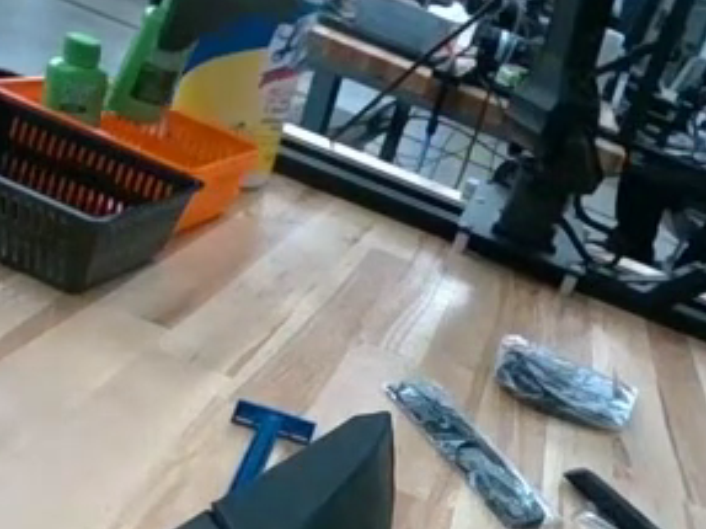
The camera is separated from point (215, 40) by 0.650 m.
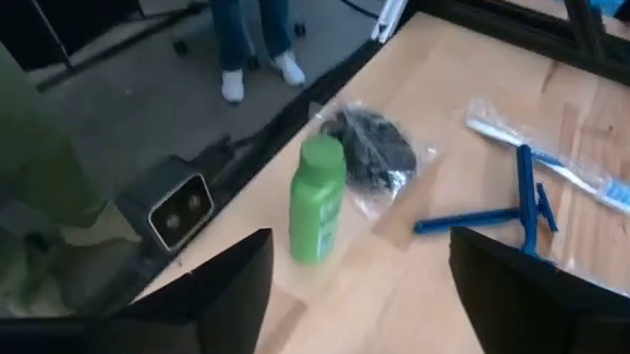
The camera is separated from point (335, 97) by 0.356 m.
